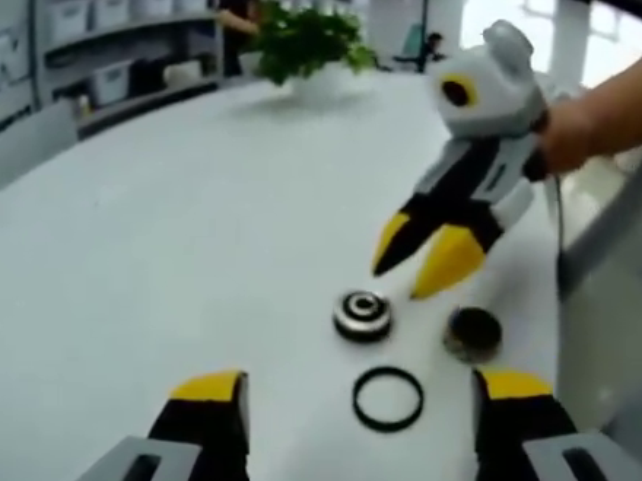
Please compare pixel (502, 349) and pixel (593, 231) and say which is nearer to the camera. Tell me briefly.
Answer: Pixel (502, 349) and pixel (593, 231) differ in depth, and the closer of them is pixel (502, 349).
how far pixel (593, 231) from the wheels @ (362, 315)
Use millimeters. Tell me briefly.
Answer: Going straight from pixel (593, 231) to the wheels @ (362, 315) covers 265 mm.
In the actual world, pixel (305, 94) is how far from pixel (345, 369)? Use millimeters. Tell me briefly.
Answer: The estimated distance from pixel (345, 369) to pixel (305, 94) is 773 mm.
